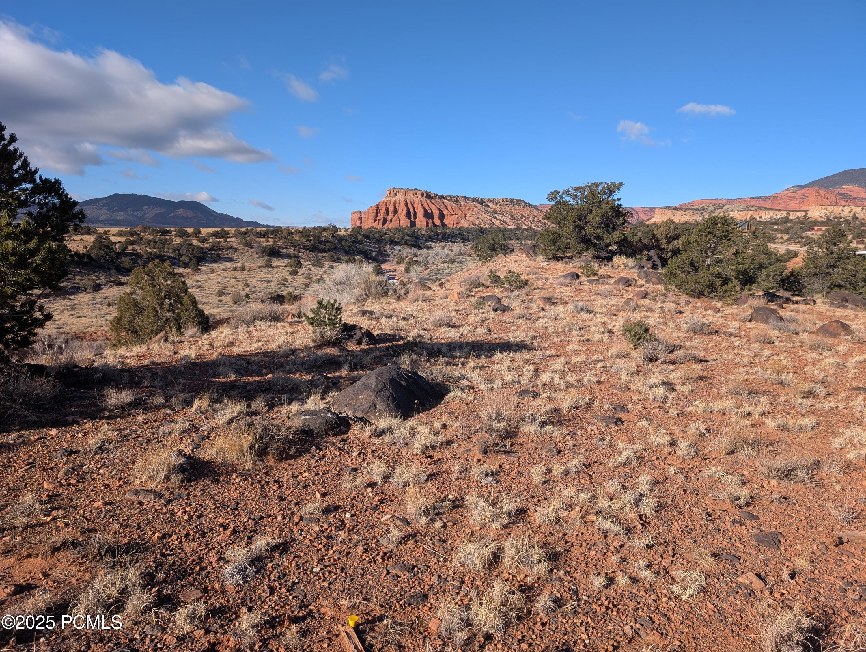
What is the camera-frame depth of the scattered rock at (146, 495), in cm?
455.1
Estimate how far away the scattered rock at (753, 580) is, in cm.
374.8
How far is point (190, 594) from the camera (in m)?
3.33
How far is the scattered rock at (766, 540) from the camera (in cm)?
433.2
